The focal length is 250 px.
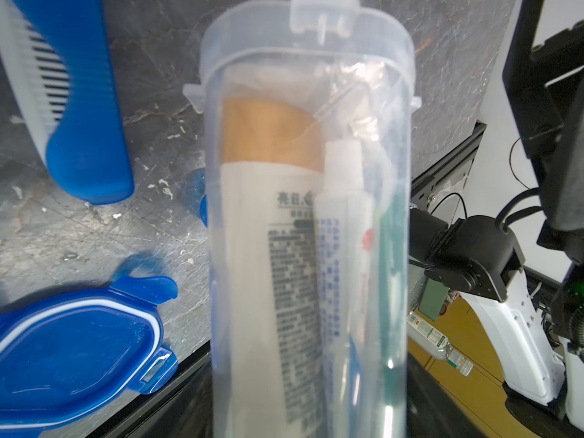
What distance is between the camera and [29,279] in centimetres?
12.4

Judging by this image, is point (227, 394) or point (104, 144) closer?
point (227, 394)

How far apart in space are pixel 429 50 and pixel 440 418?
0.310m

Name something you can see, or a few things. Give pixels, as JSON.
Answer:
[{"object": "tan cap", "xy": [265, 136]}, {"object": "clear jar", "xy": [304, 227]}, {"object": "toothpaste tube", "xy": [341, 212]}]

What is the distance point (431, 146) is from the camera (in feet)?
1.157

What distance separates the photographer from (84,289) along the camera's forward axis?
139 mm

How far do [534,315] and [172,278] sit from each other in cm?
39.2

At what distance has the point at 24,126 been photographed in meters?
0.103

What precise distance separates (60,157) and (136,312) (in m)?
0.091

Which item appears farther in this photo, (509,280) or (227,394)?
(509,280)

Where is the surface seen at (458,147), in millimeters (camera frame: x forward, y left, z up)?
(426, -305, 122)

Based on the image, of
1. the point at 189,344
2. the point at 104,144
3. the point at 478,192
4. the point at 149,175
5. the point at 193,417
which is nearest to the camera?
the point at 193,417

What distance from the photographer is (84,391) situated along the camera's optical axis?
16.1 cm

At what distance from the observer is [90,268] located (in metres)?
0.138

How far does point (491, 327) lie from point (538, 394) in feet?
0.381

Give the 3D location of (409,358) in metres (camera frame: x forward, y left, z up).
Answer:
(0.080, -0.040, -0.045)

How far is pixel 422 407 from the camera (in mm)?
64

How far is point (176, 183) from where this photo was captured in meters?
0.147
